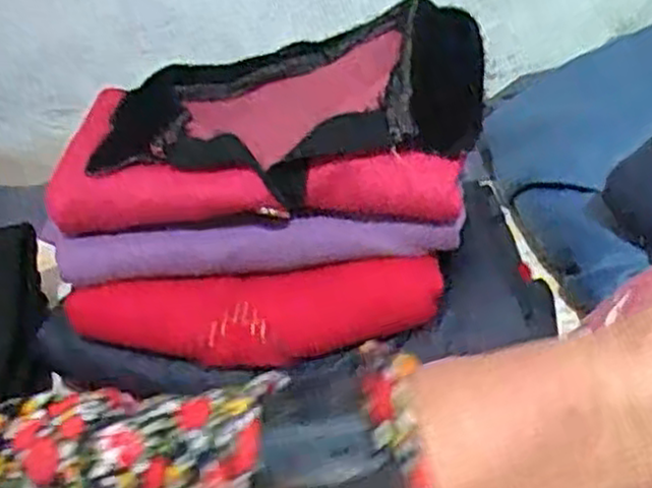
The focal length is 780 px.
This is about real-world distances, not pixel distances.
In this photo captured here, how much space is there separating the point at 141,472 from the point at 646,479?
0.152 meters

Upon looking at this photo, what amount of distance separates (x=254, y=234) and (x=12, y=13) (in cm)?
69.4

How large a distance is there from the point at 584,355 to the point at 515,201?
1.810 ft

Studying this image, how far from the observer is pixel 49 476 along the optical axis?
234 mm

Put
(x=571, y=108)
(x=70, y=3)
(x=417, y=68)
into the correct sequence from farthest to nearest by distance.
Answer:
(x=70, y=3) → (x=571, y=108) → (x=417, y=68)

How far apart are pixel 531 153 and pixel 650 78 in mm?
140

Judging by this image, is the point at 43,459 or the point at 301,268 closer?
the point at 43,459

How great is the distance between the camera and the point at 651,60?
0.736 meters

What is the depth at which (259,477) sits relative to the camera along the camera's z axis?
0.231 metres

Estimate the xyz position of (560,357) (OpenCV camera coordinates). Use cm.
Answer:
(7.4, 3.6, 24.4)

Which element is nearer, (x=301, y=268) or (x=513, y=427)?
(x=513, y=427)

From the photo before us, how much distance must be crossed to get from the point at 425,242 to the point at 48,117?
0.751m

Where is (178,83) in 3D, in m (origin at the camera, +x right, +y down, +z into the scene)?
(-0.122, -0.132, 0.639)

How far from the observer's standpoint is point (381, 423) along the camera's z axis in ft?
0.775

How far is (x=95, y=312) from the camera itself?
57.5 centimetres

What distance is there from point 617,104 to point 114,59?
68.7cm

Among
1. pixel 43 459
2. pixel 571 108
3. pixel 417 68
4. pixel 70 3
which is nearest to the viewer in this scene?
pixel 43 459

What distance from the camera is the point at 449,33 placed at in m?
0.496

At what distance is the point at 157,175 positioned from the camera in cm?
52.4

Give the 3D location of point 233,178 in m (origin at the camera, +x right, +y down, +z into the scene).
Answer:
(-0.061, -0.043, 0.512)

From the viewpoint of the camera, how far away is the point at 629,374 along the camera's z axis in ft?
0.761

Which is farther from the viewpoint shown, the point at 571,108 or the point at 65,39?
the point at 65,39

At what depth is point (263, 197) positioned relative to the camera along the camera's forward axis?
515 millimetres
